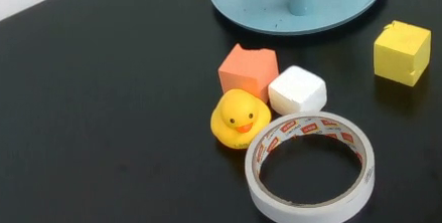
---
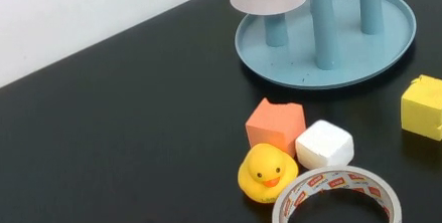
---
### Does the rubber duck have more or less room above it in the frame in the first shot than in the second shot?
less

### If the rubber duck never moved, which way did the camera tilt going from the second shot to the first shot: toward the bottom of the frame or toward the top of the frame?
toward the bottom of the frame

